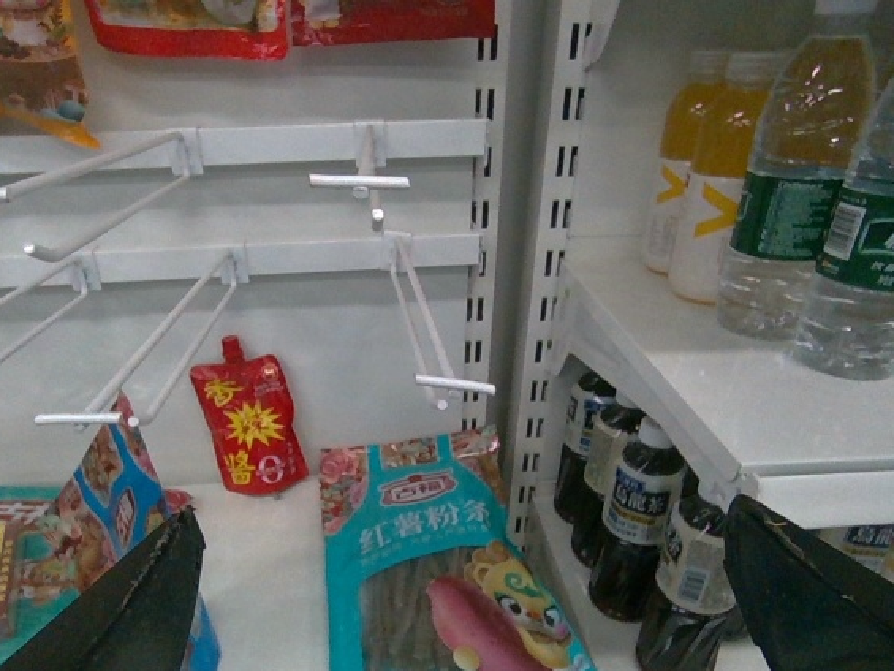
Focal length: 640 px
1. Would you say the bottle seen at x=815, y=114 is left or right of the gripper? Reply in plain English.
Measured against the claw, the bottle seen at x=815, y=114 lies right.
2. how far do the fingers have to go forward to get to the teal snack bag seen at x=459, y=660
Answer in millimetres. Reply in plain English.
To be level with the teal snack bag seen at x=459, y=660, the gripper must still advance 221 mm.
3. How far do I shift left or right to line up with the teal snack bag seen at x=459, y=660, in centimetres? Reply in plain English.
The lateral shift required before the jaws line up with the teal snack bag seen at x=459, y=660 is 3.6 cm to the right.
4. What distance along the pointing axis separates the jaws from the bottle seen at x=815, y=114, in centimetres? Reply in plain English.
In the pointing direction, the distance still to close between the jaws and the bottle seen at x=815, y=114 is 34.7 cm.
